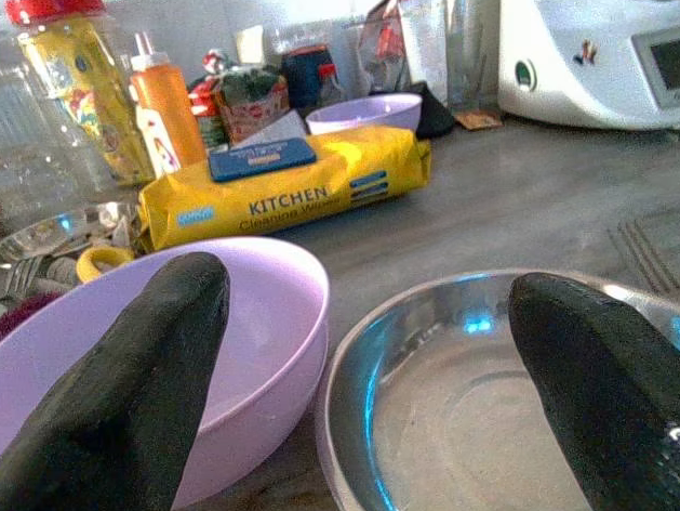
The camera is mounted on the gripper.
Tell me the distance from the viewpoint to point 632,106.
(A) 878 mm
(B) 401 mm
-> B
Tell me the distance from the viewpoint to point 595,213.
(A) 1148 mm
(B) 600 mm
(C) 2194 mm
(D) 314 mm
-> D
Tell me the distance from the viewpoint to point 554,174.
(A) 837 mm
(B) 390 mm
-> B
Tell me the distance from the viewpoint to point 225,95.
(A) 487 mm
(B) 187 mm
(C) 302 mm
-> A
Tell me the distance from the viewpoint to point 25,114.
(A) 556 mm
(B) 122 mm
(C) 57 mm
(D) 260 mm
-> A
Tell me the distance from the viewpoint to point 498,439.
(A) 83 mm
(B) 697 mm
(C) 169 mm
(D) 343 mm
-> C
